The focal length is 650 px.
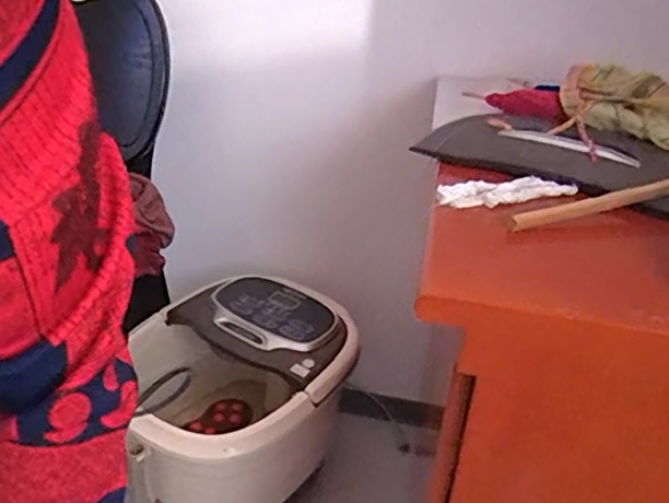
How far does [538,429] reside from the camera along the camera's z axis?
52.3cm

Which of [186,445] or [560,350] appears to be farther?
[186,445]

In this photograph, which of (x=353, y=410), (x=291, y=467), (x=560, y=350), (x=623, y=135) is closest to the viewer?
(x=560, y=350)

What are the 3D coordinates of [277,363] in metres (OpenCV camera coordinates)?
(-0.093, 0.182, 1.046)

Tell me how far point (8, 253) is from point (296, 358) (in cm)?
83.8

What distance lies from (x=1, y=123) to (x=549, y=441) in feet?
1.545

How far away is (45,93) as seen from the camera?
8.36 inches

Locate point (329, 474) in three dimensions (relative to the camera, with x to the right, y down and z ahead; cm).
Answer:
(-1.0, 44.8, 129.9)

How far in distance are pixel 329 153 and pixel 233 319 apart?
0.358 metres

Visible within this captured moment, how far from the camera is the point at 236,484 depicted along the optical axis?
1014 mm

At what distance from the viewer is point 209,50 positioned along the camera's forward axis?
47.03 inches

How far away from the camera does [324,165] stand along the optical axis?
4.023 feet

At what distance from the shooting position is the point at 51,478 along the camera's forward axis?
0.961 feet

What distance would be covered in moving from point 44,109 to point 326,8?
970 mm

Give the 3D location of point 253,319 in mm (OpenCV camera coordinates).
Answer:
(-140, 118, 1112)

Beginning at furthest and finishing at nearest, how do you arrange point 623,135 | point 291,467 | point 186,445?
point 291,467 → point 186,445 → point 623,135

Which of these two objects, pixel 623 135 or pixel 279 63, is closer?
pixel 623 135

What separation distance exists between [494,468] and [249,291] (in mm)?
690

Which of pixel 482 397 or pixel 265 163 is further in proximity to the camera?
pixel 265 163

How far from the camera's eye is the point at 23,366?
0.821 feet

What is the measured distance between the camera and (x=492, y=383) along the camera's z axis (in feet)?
1.667

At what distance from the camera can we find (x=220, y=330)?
111.0cm

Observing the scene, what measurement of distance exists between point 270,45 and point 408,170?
334 mm
